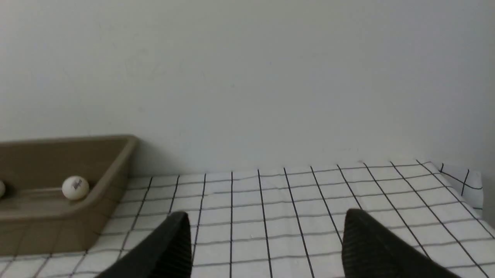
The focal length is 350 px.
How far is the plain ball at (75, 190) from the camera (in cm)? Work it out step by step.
Physical size ≈ 3.9 cm
Edge pixels: (75, 176), (75, 199)
Size in the image = 199 - 176 = 23 px
Distance from the camera = focal length * physical size / size in the image = 350 * 3.9 / 23 = 59.3 cm
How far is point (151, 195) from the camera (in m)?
0.596
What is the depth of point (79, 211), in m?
0.425
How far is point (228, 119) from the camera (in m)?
0.607
